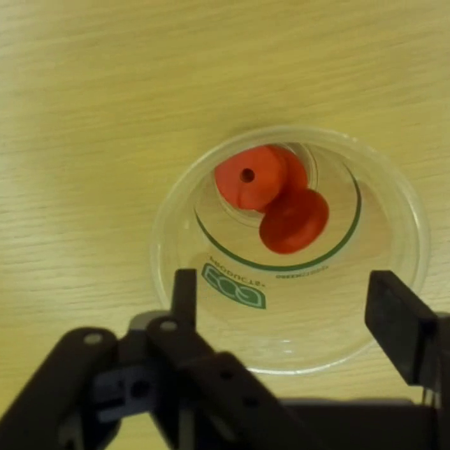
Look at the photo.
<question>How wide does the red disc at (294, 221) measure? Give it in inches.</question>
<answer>About 1.5 inches, judging by the image.</answer>
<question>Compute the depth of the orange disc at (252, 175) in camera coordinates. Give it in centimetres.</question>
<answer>Maybe 24.2 centimetres.</answer>
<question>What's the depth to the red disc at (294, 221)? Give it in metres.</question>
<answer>Roughly 0.237 metres from the viewpoint.</answer>
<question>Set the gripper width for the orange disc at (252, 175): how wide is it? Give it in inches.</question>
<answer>About 1.4 inches across.</answer>
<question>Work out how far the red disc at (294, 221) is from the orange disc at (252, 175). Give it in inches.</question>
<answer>Around 1.3 inches.</answer>
